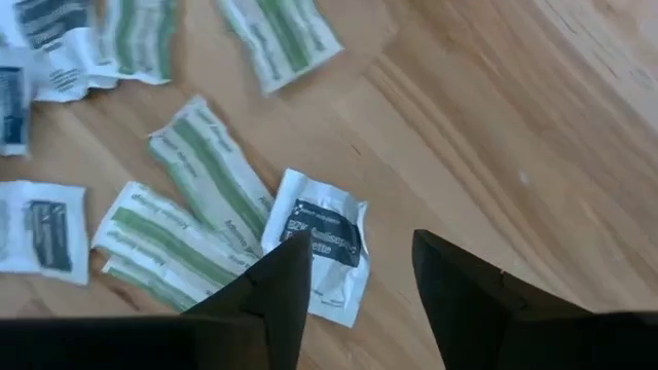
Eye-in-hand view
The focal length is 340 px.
Which of the green-striped packet located at x=192, y=145 or the small white sachet located at x=44, y=247 would come nearer the other if slid leftward in the camera's view? Answer: the green-striped packet
If the robot clears objects from right to left in the image, which does it pick first, the small white sachet located at x=44, y=247 or the green-striped packet located at x=192, y=145? Answer: the green-striped packet
Rotate this image 180 degrees: would the green-striped packet located at x=192, y=145 then appear higher than the small white sachet located at x=44, y=247? Answer: no
